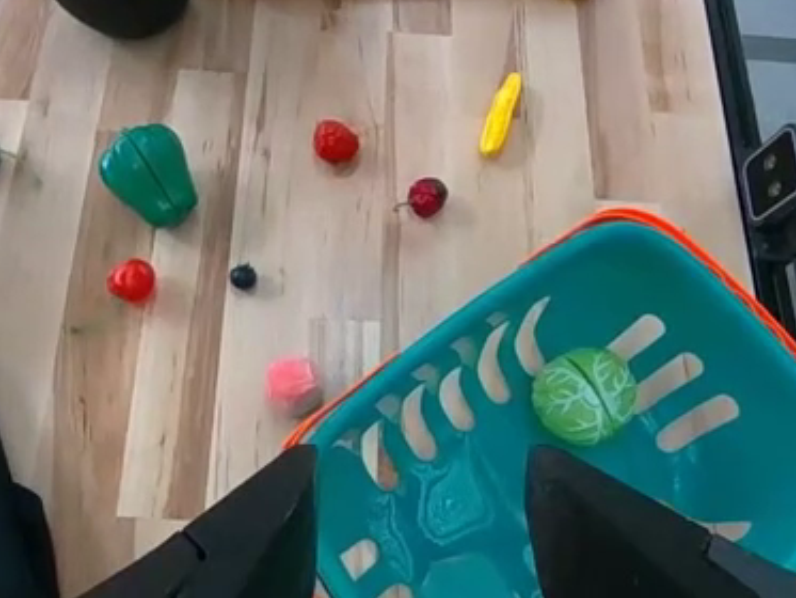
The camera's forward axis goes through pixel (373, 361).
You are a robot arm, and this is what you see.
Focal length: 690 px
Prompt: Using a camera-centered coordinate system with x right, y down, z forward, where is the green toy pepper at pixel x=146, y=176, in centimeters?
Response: (-12.1, -9.9, 37.1)

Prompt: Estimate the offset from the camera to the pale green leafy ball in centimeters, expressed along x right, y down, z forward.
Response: (10.9, 1.3, 35.6)

